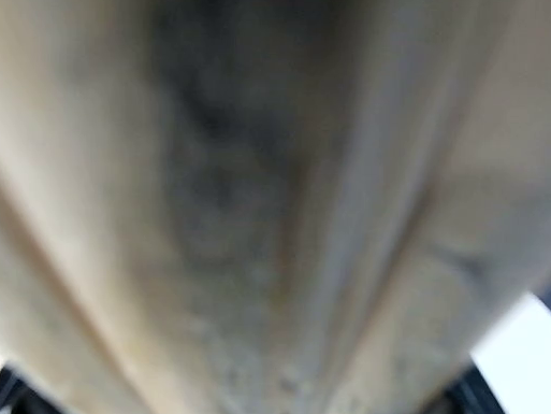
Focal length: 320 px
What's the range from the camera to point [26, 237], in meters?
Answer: Around 0.062 m.
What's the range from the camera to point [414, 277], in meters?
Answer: The camera is 0.078 m from point [414, 277].
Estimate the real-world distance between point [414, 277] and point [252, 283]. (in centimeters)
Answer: About 3.8 cm, straight-line.
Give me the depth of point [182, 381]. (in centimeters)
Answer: Its depth is about 7.5 cm.
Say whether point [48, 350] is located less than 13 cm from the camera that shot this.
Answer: yes
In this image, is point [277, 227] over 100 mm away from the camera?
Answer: no
